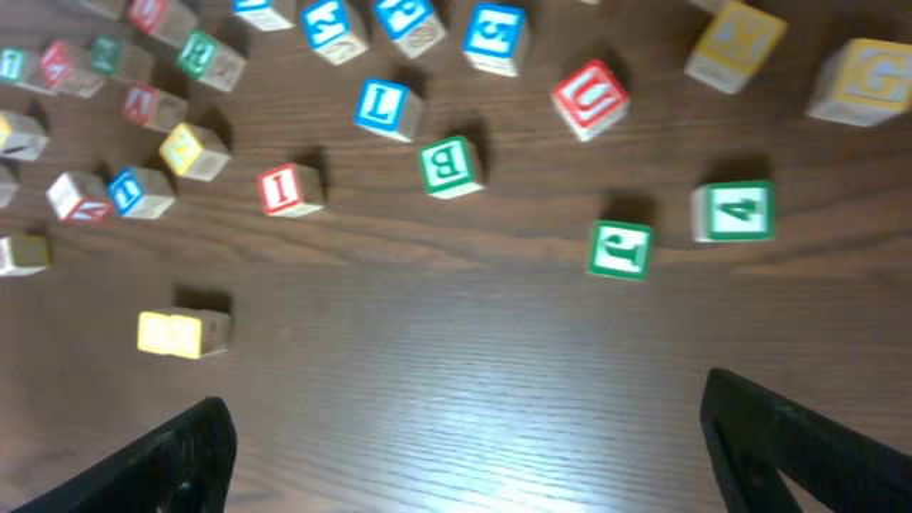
Prompt: Is the green-lettered cube at <622, 240>'s width under 2 in?
a) No
b) Yes
Response: b) Yes

Prompt: From the blue-lettered cube at <495, 44>, how far is the green-lettered cube at <622, 240>?
a) 3 in
b) 5 in
c) 12 in
d) 8 in
Response: b) 5 in

